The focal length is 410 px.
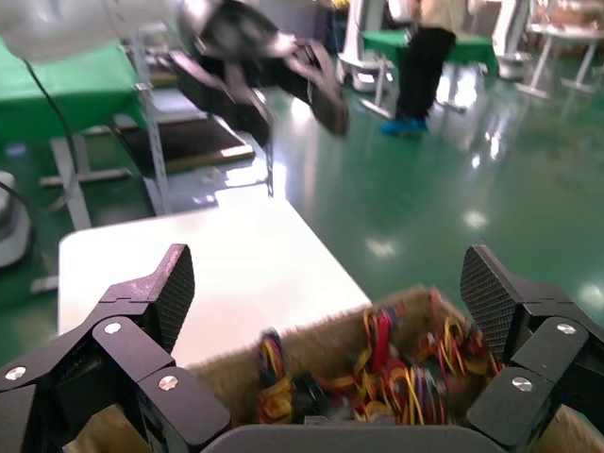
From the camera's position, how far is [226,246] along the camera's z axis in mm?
946

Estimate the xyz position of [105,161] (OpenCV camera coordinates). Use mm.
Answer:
(-1242, -408, 2585)

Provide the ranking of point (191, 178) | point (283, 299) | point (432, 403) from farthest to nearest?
point (191, 178)
point (283, 299)
point (432, 403)

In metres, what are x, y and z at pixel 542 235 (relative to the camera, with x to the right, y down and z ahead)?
(1.219, 0.046, 2.083)

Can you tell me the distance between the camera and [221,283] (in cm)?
84.2

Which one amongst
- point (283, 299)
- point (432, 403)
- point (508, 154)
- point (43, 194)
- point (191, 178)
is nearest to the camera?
point (432, 403)

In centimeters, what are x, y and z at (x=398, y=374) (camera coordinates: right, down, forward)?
(8.6, 13.2, 36.6)

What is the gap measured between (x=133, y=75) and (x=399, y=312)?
1288 millimetres

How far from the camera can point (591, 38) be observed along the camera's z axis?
14.282ft

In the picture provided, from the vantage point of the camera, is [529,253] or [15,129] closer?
[15,129]

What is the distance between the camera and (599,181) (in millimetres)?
2580

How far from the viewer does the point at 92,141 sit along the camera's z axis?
2849 millimetres

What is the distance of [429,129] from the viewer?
10.459 feet

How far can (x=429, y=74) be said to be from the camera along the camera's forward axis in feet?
9.598

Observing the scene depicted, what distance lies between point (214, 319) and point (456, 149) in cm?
256.1

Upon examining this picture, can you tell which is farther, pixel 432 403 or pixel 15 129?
pixel 15 129

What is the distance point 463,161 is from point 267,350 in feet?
8.689

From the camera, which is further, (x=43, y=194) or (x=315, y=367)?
(x=43, y=194)

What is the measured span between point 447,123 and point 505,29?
192.4 cm

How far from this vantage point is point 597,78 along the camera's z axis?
4.602 metres

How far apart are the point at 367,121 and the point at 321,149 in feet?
2.173

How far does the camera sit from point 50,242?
6.346 ft

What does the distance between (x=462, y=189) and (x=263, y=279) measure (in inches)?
75.46
